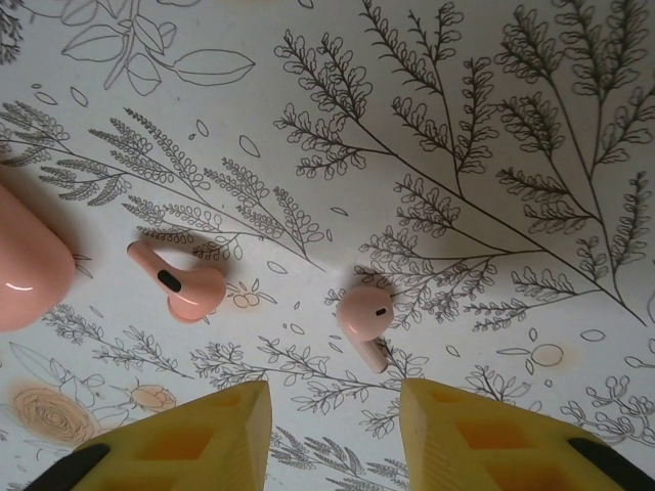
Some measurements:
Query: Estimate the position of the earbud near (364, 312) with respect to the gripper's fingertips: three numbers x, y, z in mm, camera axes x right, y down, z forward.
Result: (9, -16, 23)
